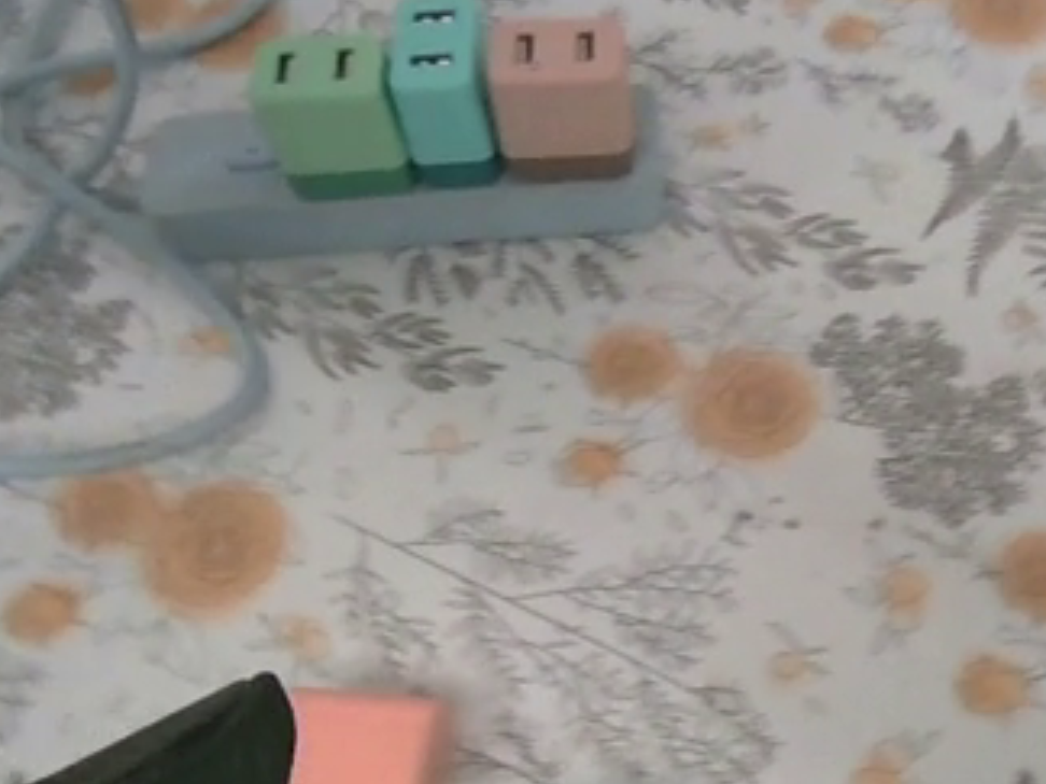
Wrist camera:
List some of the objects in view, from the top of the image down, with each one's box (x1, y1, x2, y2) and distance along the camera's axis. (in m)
1. pink cube block: [487, 16, 636, 181], 0.376 m
2. teal cube block: [249, 32, 410, 190], 0.377 m
3. gray rectangular tray: [139, 87, 668, 261], 0.420 m

